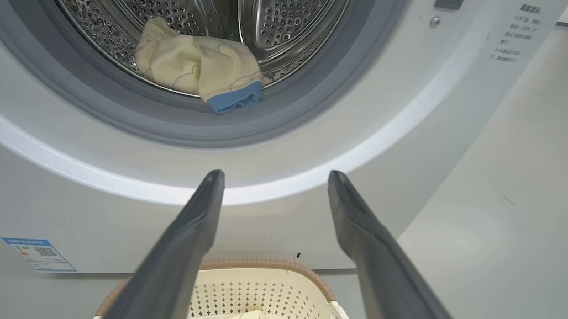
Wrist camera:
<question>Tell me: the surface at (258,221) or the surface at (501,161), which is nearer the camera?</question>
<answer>The closer one is the surface at (258,221).</answer>
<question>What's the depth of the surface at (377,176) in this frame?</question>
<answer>I'd say 0.317 m.</answer>
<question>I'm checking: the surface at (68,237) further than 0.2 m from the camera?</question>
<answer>yes</answer>
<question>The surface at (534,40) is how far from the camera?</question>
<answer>The camera is 0.214 m from the surface at (534,40).</answer>
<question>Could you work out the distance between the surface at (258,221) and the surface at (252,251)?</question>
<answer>Close to 0.090 m.</answer>
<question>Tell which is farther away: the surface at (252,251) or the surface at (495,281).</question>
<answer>It would be the surface at (495,281).</answer>
